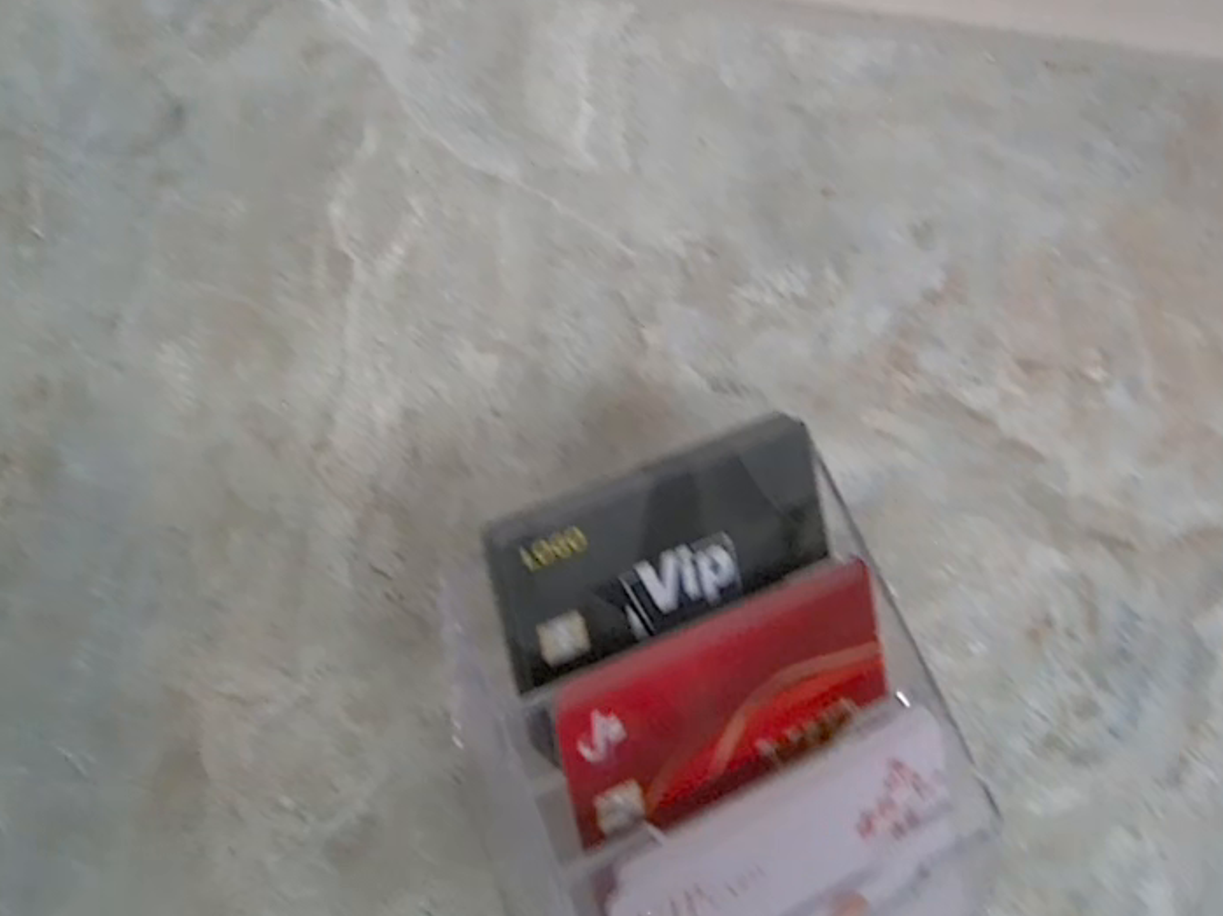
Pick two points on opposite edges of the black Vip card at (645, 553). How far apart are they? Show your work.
Actual span ~ 8.6 cm
Edge pixels: (500, 612), (817, 485)
Apparent span = sqrt((817 - 500)**2 + (612 - 485)**2) = 341 px
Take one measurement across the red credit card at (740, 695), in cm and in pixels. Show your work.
Actual span ~ 8.4 cm
Edge pixels: (567, 773), (877, 635)
Apparent span = sqrt((877 - 567)**2 + (773 - 635)**2) = 339 px
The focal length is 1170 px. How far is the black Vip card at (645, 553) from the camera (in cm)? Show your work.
Distance = focal length * actual span / apparent span = 1170 * 8.6 / 341 = 29.5 cm
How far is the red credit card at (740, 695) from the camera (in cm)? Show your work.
Distance = focal length * actual span / apparent span = 1170 * 8.4 / 339 = 29.0 cm
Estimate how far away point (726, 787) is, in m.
0.278
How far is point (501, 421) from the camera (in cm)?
37.2
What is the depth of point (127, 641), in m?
0.312
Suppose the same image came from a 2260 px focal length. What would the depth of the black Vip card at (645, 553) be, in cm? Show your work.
Distance = focal length * actual span / apparent span = 2260 * 8.6 / 341 = 57.0 cm
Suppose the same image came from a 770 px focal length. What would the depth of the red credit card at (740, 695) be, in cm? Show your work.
Distance = focal length * actual span / apparent span = 770 * 8.4 / 339 = 19.1 cm
